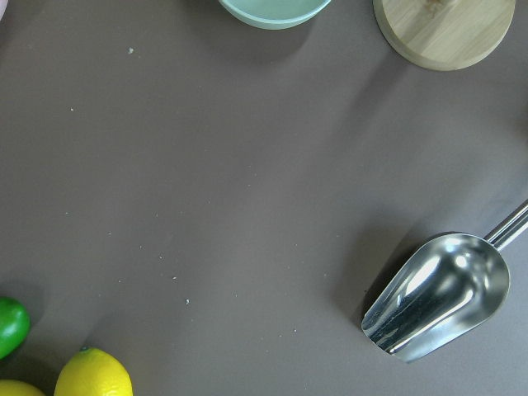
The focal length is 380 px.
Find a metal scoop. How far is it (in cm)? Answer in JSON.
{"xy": [437, 293], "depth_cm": 37.9}
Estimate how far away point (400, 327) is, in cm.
38.2
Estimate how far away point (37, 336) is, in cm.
37.6
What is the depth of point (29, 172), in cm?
37.4
